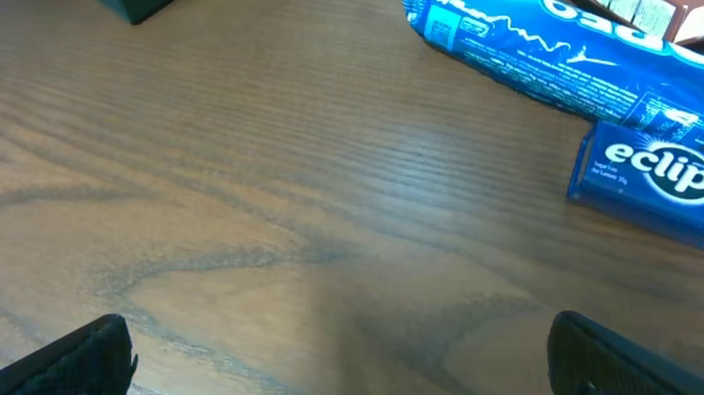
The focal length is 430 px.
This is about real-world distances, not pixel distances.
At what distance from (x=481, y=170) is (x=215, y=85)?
0.505 ft

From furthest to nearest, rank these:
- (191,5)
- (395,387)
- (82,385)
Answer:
(191,5) → (395,387) → (82,385)

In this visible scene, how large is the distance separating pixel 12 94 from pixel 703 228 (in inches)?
13.99

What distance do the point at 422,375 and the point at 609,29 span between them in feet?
0.58

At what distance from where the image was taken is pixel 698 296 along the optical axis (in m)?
0.19

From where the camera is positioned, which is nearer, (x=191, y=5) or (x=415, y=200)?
(x=415, y=200)

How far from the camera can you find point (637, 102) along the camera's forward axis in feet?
0.66

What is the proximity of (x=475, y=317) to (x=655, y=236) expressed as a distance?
0.09 metres

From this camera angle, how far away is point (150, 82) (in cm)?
24.4

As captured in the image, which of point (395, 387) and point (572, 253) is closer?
point (395, 387)

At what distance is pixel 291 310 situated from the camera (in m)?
0.18

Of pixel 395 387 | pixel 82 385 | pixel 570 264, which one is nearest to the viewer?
pixel 82 385

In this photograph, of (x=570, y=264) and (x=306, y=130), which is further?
(x=306, y=130)

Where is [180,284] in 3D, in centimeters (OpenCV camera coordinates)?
(-7.7, 3.9, 18.9)

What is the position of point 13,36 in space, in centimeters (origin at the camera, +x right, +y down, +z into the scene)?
(-21.9, -10.4, 26.4)

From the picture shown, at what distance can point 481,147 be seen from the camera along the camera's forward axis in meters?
0.22

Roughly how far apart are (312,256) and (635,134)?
6.09 inches

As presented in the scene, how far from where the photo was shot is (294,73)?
0.808 ft

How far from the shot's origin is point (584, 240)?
0.20 m

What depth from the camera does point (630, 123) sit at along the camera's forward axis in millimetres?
207

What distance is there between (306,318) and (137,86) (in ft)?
0.55

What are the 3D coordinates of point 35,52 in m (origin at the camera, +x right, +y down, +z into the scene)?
(-0.199, -0.091, 0.257)

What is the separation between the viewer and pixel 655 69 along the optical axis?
196 mm
